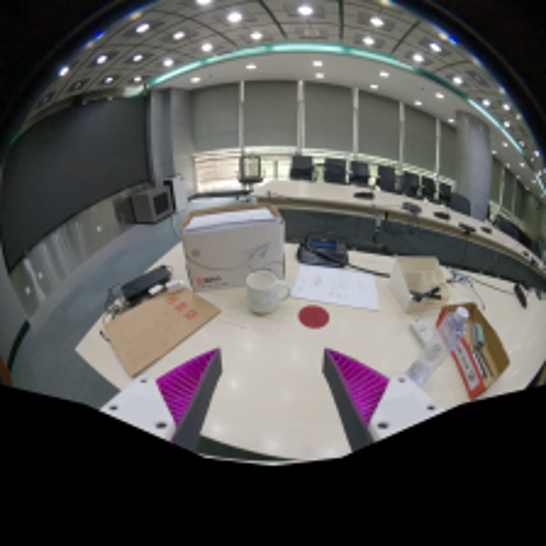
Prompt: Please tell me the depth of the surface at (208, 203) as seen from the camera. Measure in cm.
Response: It's roughly 445.1 centimetres from the lens.

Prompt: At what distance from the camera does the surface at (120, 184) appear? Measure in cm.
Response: Depth: 287.6 centimetres.

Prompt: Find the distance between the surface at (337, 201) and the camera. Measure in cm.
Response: It's roughly 175.0 centimetres from the lens.

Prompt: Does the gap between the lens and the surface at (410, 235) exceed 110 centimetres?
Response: yes

